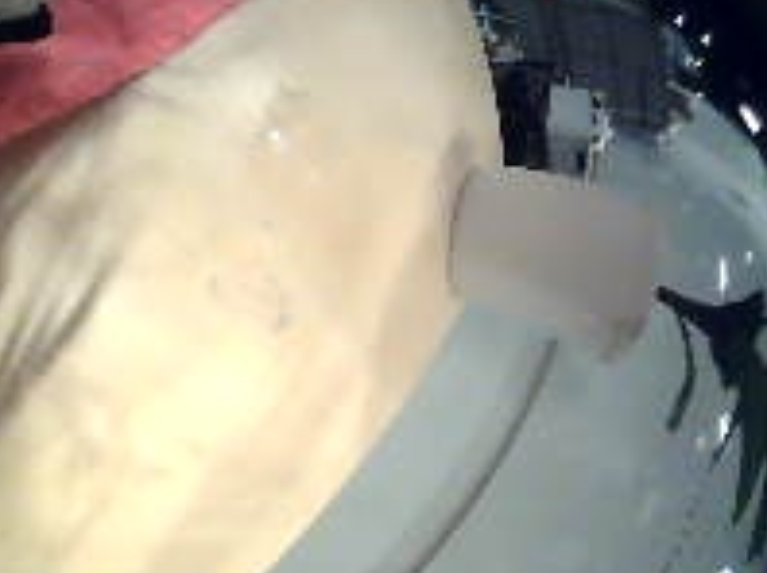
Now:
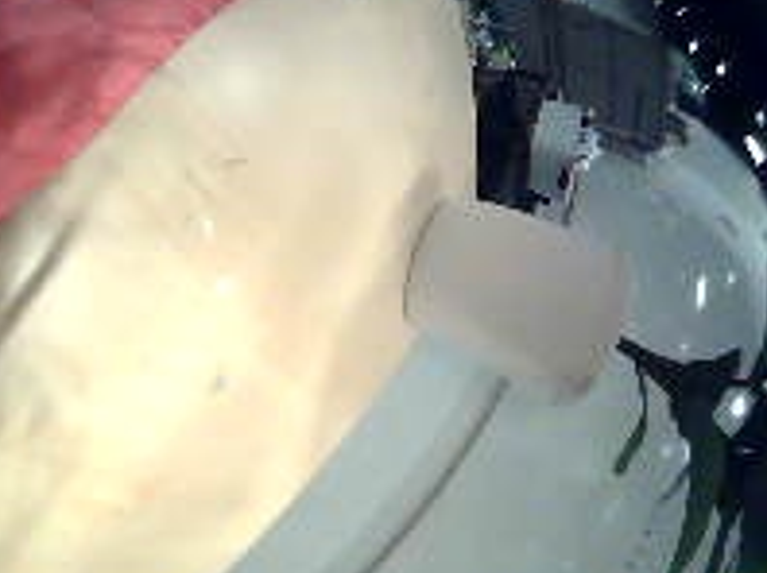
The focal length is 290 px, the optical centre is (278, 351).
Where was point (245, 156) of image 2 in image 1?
[306, 99]
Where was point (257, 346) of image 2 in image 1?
[316, 290]
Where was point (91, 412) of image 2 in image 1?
[148, 337]
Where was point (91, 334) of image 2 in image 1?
[159, 244]
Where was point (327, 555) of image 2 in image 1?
[365, 562]
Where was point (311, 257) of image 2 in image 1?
[364, 205]
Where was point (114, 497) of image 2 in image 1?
[160, 454]
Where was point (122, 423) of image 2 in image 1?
[178, 357]
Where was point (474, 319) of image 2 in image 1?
[517, 280]
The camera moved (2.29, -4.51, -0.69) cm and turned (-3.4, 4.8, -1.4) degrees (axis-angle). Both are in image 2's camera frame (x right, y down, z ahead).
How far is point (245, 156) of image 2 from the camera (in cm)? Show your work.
In image 1: (306, 99)
Lens distortion: too large to triangulate
Estimated depth: about 11.9 cm
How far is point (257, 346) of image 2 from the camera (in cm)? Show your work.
In image 1: (316, 290)
Lens distortion: small
With the camera's turn undone = (316, 290) rotated by (3.4, -4.8, 1.4) degrees = (294, 273)
Shift in y = 273 - 346 = -73 px
Pixels from centre = 273 - 351 = -78 px
Depth = (focal length * move down - pixels from centre * move ahead) / shift = (290 * (-4.51) - (-78) * (-0.69)) / (-73) = (-1307.9 - 53.82) / (-73) = -1361.72 / (-73) = 18.7 cm
